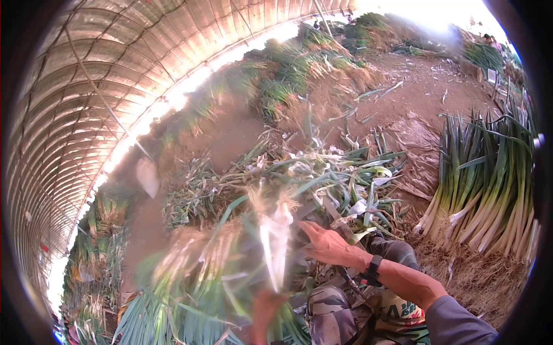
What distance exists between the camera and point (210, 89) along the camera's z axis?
2.114m

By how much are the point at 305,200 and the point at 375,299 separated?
22.60 inches

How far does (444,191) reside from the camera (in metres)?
0.573

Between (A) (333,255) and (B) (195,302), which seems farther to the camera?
(B) (195,302)

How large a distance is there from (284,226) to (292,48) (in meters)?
2.100

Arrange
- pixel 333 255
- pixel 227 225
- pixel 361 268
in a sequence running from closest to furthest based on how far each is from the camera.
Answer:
1. pixel 361 268
2. pixel 333 255
3. pixel 227 225

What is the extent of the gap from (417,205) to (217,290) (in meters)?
1.065

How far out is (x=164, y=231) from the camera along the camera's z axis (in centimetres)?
161.0

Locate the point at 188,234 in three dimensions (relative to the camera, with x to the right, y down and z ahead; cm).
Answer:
(-46.0, 28.6, 81.6)

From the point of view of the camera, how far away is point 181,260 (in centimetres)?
69.6

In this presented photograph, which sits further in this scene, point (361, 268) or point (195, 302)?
point (195, 302)

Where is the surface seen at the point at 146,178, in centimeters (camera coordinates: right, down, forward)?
(-196.6, -2.1, 216.2)

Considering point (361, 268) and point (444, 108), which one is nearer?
point (361, 268)

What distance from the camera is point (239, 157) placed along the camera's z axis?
165.6cm

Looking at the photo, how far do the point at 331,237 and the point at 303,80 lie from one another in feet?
5.519

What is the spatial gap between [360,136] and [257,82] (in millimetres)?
1575

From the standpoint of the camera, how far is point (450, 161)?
0.586 meters

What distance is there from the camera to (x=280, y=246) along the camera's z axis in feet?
1.621

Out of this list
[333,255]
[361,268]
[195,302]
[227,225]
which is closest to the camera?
[361,268]

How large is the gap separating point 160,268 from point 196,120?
209.3 cm

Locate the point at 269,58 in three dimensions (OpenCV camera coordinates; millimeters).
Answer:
(-105, -1684, 2046)

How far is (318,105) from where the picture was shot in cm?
147.3

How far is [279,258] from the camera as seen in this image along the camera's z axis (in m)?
0.482
